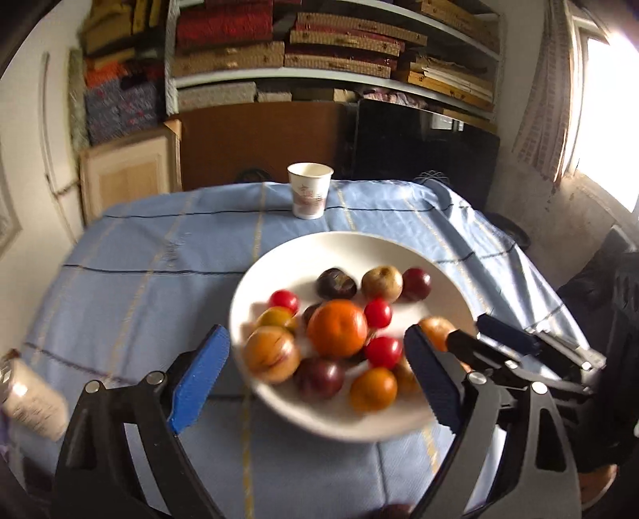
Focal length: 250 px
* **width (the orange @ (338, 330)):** 1.8 inches
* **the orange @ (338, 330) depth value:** 7.0 inches
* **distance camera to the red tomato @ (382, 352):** 7.1 inches
